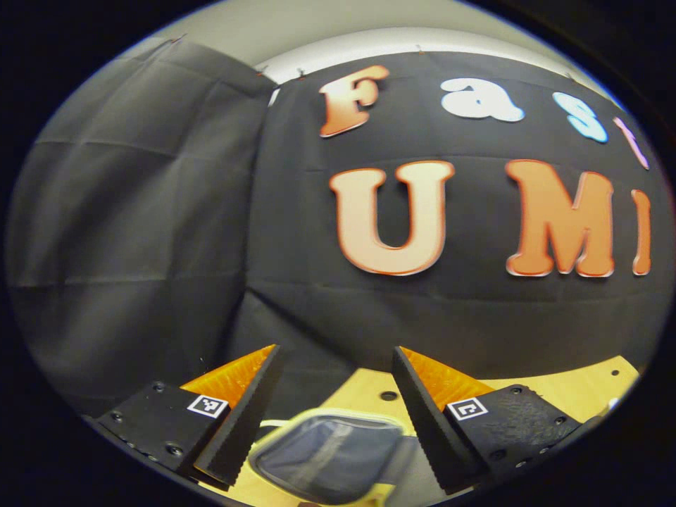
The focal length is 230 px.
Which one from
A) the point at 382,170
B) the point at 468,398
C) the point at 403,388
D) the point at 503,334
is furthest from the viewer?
the point at 382,170

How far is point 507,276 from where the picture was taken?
42.4 centimetres

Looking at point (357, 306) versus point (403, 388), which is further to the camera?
point (357, 306)

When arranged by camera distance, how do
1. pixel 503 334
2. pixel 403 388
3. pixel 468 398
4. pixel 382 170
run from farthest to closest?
pixel 382 170 > pixel 503 334 > pixel 403 388 > pixel 468 398

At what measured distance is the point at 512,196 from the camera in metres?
0.411

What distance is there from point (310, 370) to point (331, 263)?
422 millimetres

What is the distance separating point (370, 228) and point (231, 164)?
68.6 centimetres

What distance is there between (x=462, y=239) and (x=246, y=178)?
0.870m

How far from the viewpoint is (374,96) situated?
24.42 inches

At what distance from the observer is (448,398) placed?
0.227 ft

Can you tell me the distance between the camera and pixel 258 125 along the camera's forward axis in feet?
3.003

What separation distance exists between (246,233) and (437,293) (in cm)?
74.7

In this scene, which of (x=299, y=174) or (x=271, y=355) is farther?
(x=299, y=174)

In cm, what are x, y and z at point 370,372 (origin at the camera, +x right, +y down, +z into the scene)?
(9.7, 40.6, 58.9)

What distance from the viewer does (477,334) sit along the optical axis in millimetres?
474

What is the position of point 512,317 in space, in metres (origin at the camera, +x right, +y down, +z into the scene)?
(0.441, 0.180, 0.422)

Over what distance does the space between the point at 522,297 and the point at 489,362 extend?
238mm

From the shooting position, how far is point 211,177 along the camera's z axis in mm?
750

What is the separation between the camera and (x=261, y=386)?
8.9 cm

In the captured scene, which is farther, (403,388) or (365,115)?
(365,115)

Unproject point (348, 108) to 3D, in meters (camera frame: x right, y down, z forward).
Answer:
(0.037, -0.613, 0.678)

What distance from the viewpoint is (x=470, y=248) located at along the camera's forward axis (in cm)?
46.4

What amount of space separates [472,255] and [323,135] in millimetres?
678
